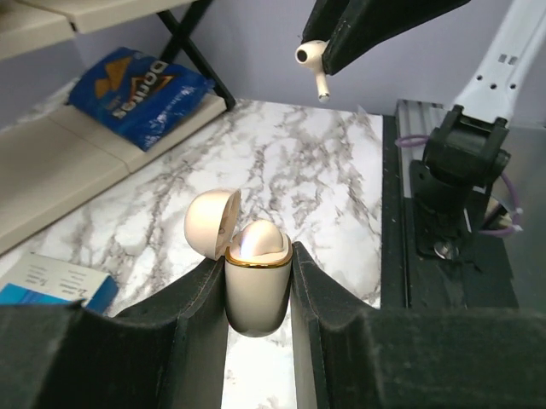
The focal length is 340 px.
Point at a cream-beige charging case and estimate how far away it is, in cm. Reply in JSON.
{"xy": [257, 277], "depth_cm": 10.2}
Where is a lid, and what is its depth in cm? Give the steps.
Location: (213, 212)
Endpoints: (200, 253), (219, 189)
Size in pixels = sqrt((219 - 200)^2 + (253 - 189)^2) = 67 px
Real size ≈ 2.2 cm
Depth = focal length * real size / size in pixels = 340 * 2.2 / 67 = 11.2 cm
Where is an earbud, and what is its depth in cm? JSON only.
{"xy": [310, 53], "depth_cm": 16.0}
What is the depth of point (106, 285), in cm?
36.9
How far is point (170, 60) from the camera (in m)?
0.67
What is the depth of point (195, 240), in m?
0.10
